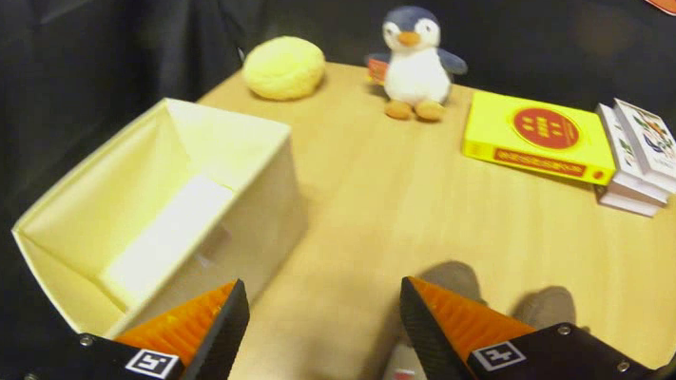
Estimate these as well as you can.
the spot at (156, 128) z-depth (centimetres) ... 32.9
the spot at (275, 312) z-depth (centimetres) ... 32.4
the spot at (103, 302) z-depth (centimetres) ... 26.2
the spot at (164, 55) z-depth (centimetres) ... 79.7
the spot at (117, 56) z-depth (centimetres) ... 62.1
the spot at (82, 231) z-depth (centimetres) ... 27.5
